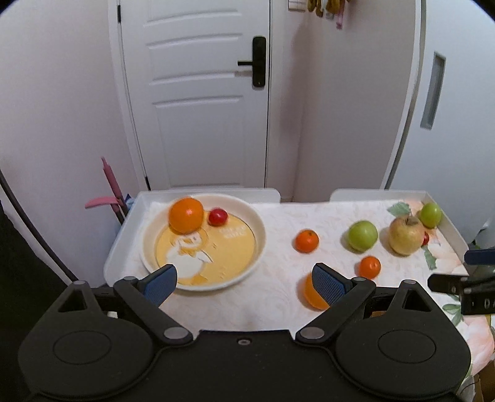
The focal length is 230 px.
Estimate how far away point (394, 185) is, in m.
0.516
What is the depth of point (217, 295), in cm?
30.2
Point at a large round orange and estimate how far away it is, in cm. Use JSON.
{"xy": [186, 214], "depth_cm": 35.8}
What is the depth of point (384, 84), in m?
0.423
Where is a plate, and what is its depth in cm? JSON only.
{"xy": [210, 258], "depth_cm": 34.4}
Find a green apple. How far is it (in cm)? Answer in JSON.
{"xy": [363, 233], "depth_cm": 33.3}
